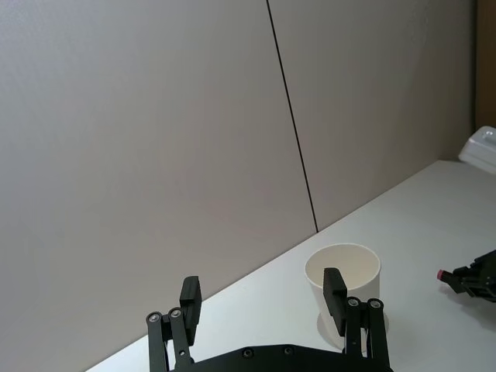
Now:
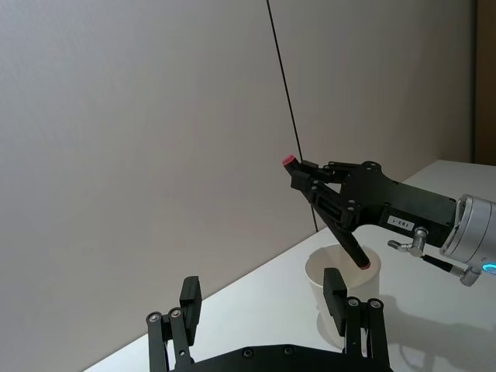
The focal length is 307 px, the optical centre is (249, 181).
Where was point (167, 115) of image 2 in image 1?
[167, 116]
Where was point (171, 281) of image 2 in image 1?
[172, 282]
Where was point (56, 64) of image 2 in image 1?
[57, 65]
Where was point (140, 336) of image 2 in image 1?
[141, 337]
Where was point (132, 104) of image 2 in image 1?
[133, 105]
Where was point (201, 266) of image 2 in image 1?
[201, 267]
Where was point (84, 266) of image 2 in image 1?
[85, 267]
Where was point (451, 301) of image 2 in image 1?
[451, 302]
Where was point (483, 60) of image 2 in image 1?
[482, 61]
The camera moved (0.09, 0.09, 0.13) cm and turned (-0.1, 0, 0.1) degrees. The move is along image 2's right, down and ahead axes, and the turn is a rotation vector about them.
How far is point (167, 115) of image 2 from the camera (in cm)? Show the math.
Same point in image 1: (167, 116)
Lens distortion: small
Without the rotation = (167, 116) rotated by (0.1, 0, -0.1) degrees = (167, 116)
Parallax in y = 116 - 115 = 1 px, too small to triangulate
Estimated depth ~ 45.3 cm
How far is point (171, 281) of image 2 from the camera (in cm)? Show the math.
Same point in image 1: (172, 282)
Lens distortion: small
Without the rotation = (172, 282) rotated by (0.1, 0, -0.1) degrees = (172, 282)
Parallax in x = 172 - 171 = 1 px, too small to triangulate
Estimated depth ~ 50.9 cm
